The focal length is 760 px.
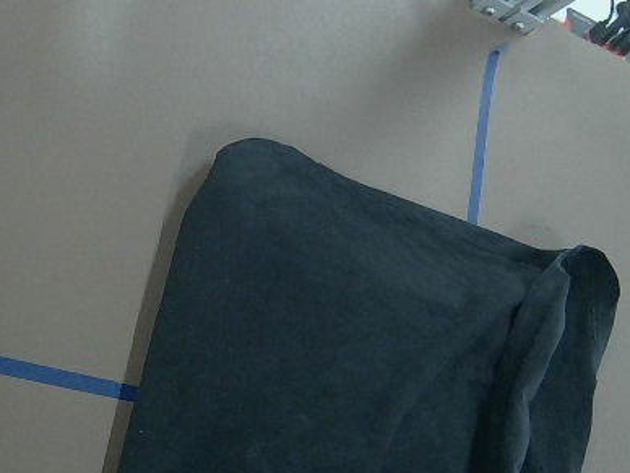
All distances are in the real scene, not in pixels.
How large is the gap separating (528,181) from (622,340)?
0.162 meters

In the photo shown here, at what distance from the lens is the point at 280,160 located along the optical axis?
525 millimetres

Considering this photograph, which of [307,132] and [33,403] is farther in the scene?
[307,132]

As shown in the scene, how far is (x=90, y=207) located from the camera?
1.531 ft

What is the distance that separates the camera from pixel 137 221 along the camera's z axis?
480 millimetres

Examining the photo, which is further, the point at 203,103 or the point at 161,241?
the point at 203,103

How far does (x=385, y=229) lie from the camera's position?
0.562 m

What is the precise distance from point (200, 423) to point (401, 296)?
17.7 centimetres

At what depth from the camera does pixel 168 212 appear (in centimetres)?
49.2

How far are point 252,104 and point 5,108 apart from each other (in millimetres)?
169

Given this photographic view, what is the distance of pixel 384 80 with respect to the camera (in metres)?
0.602

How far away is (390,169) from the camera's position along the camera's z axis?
23.14 inches

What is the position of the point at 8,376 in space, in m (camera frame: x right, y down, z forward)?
(-0.177, 0.080, 0.421)

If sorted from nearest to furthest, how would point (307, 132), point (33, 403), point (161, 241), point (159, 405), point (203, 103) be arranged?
point (33, 403)
point (159, 405)
point (161, 241)
point (203, 103)
point (307, 132)

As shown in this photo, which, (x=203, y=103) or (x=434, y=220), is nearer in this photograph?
(x=203, y=103)

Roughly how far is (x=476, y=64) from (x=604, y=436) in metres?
0.327

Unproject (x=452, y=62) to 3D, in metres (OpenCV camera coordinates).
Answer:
(0.112, -0.142, 0.641)

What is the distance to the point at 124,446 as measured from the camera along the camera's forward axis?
0.440m

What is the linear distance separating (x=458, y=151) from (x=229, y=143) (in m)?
0.205

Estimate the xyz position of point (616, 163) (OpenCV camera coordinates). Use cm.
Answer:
(27.2, -6.6, 71.3)

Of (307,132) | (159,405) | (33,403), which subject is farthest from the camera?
(307,132)

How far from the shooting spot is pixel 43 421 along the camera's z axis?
1.395 ft

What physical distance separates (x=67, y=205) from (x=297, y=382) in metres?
0.188
